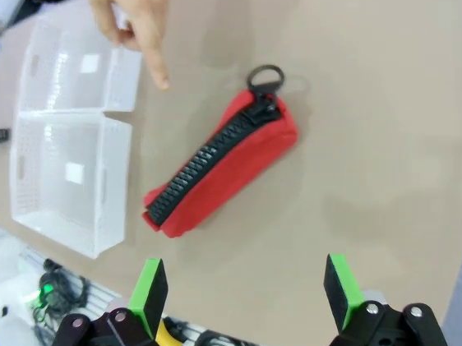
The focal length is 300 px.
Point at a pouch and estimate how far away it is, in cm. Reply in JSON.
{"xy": [219, 165], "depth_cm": 30.6}
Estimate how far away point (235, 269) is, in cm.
40.1
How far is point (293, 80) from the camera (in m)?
0.36
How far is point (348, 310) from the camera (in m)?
0.10
